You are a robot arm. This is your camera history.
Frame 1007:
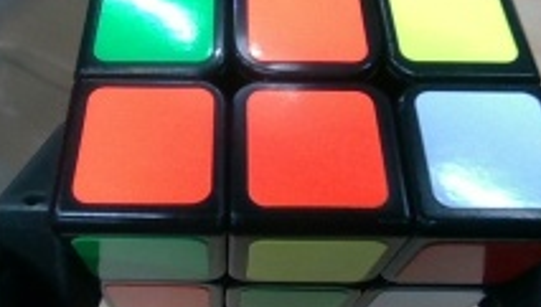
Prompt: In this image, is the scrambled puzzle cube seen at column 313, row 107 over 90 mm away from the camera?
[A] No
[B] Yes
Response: A

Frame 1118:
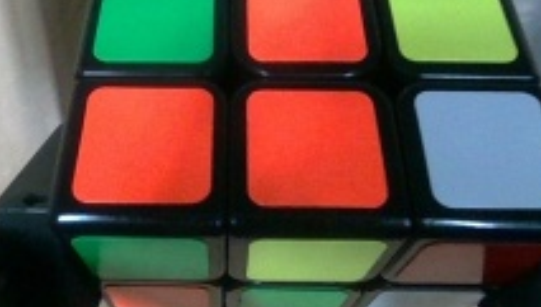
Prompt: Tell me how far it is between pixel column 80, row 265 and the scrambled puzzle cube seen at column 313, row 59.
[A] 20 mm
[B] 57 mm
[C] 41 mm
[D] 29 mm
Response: C

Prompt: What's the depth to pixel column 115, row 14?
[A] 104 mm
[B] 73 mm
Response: B

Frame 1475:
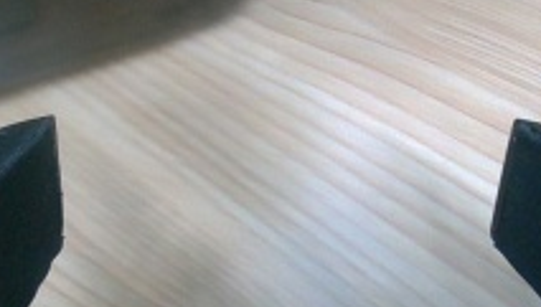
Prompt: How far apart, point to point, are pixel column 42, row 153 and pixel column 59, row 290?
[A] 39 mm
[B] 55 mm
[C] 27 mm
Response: B

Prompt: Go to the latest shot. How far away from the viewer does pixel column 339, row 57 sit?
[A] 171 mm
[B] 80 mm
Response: A

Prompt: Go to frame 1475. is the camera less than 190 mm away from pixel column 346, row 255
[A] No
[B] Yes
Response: B

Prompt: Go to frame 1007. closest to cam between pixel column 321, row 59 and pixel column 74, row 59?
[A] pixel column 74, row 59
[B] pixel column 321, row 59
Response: B

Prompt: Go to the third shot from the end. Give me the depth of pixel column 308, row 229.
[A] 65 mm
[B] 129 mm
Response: A

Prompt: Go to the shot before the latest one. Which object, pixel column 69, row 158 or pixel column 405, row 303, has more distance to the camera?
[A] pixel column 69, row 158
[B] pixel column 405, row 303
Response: B

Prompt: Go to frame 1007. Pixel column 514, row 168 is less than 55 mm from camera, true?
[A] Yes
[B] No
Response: B

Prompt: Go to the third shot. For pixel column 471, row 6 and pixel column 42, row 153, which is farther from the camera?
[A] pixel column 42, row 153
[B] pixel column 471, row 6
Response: B

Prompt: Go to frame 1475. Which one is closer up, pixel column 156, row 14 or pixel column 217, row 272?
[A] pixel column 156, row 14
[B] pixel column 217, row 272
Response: B

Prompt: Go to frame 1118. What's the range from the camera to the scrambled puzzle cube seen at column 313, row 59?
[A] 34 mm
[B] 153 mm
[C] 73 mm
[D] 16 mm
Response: C

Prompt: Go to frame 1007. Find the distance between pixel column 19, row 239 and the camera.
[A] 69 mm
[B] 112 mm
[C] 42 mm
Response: A

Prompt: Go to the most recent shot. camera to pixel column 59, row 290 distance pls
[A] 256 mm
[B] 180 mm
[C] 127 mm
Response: C

